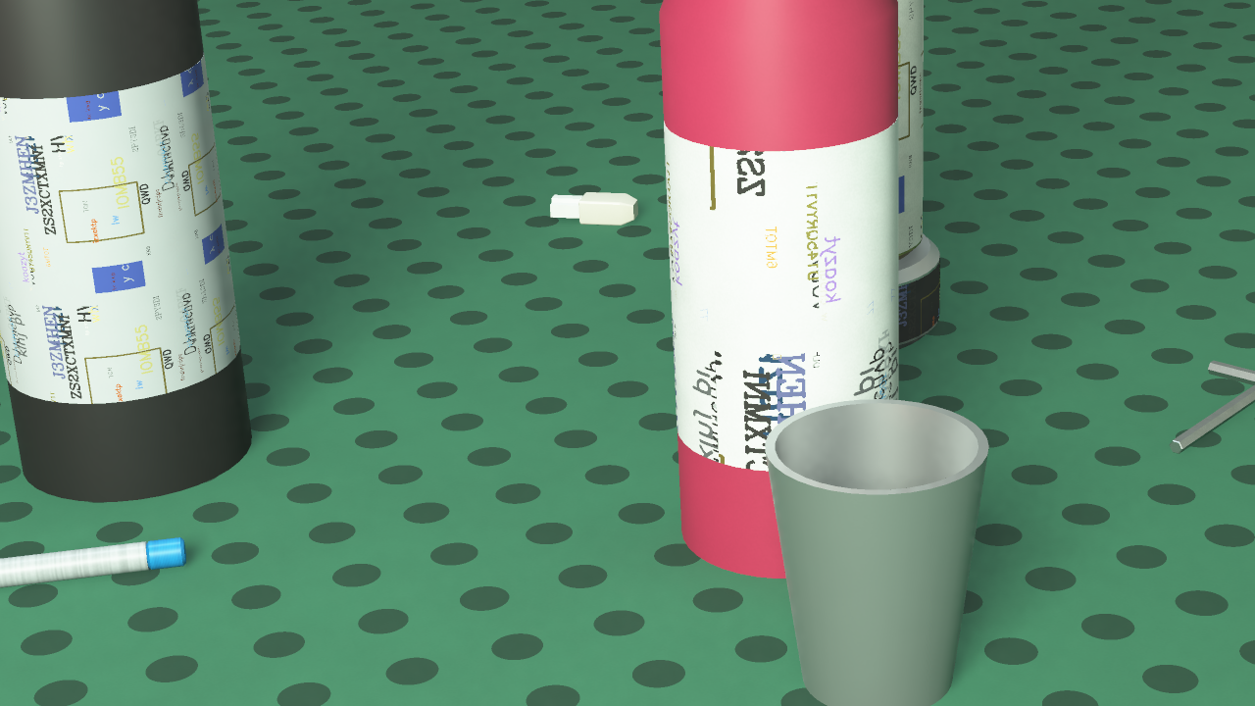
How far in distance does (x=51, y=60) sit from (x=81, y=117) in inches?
0.87

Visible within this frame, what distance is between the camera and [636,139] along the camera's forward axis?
120.7 centimetres

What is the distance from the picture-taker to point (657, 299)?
0.988 meters

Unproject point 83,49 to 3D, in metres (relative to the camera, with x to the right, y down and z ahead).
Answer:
(-0.186, -0.104, 0.761)

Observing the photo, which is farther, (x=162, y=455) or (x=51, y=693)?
(x=162, y=455)

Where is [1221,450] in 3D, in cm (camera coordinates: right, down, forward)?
(21.9, 3.6, 82.1)

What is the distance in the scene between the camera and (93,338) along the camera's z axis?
800mm

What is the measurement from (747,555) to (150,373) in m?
0.231

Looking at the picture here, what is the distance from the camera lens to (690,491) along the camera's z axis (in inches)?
29.86

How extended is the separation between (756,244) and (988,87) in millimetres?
599

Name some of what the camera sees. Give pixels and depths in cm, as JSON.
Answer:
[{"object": "plug", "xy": [596, 208], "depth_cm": 107.8}]

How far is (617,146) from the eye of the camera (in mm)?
1197

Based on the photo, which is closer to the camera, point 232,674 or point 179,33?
point 232,674

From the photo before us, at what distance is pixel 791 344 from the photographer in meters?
0.713

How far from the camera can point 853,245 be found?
2.318 ft

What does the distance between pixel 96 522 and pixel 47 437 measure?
39 mm

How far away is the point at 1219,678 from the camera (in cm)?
67.7

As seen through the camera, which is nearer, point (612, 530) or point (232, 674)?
point (232, 674)
